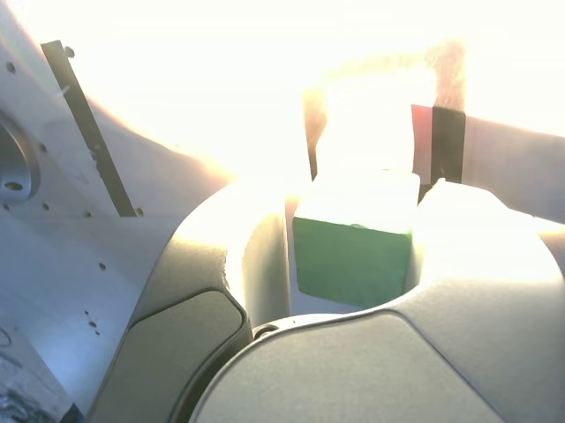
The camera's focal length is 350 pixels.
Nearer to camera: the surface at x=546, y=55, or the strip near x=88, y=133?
surface at x=546, y=55

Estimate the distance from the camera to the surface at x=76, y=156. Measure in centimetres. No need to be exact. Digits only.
30

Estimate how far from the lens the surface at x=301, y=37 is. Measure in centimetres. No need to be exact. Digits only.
20

